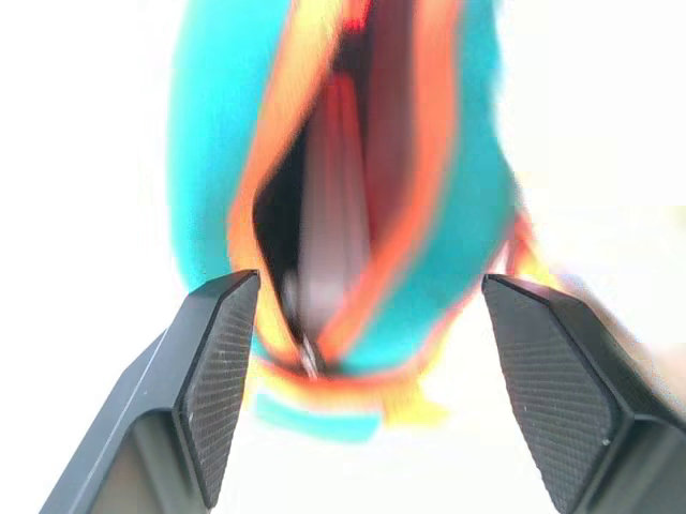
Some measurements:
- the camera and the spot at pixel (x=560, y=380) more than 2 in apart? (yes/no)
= yes
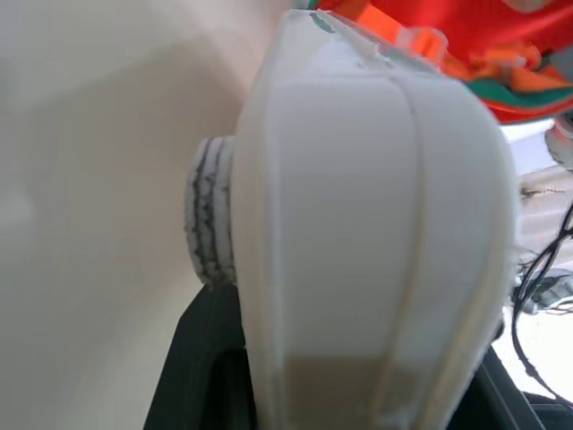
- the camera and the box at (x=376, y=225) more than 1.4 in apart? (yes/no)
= yes
